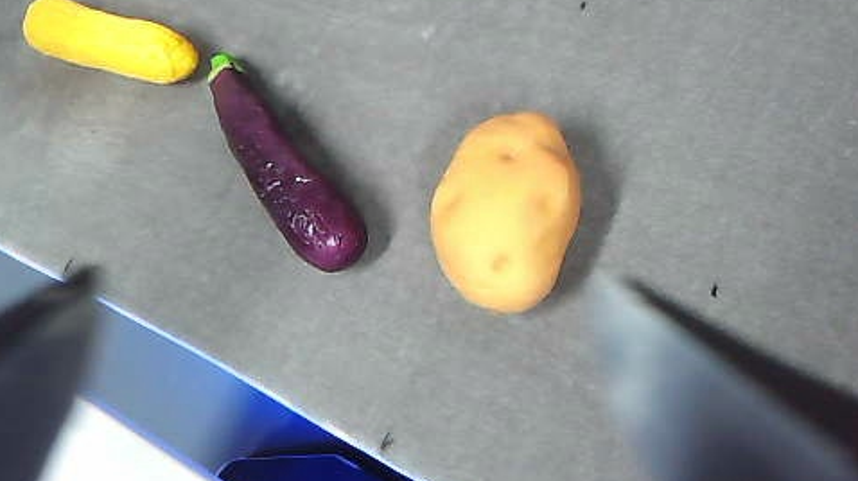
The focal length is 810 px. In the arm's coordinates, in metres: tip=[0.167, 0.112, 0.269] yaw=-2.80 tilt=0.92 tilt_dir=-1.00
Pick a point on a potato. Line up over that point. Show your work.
Potato: at (505, 203)
Spot straight below the gripper: (517, 476)
Error right in the picture ≈ 0.011 m
Error up in the picture ≈ 0.100 m
Picture right, in the arm's axes = (cos(yaw), sin(yaw)) = (cos(-2.80), sin(-2.80)) = (-0.942, -0.335)
Picture up, in the arm's axes = (-sin(yaw), cos(yaw)) = (0.335, -0.942)
Move = error right · picture right + error up · picture up = 0.011 · (-0.942, -0.335) + 0.100 · (0.335, -0.942) = (0.023, -0.098) m
Target = tip + move = (0.167, 0.112) + (0.023, -0.098) = (0.190, 0.014) m
Length of the move = √(0.023² + (-0.098)²) = 0.101 m
Lined up before the move (within 0.02 m)? 0.101 ≥ 0.02, so no
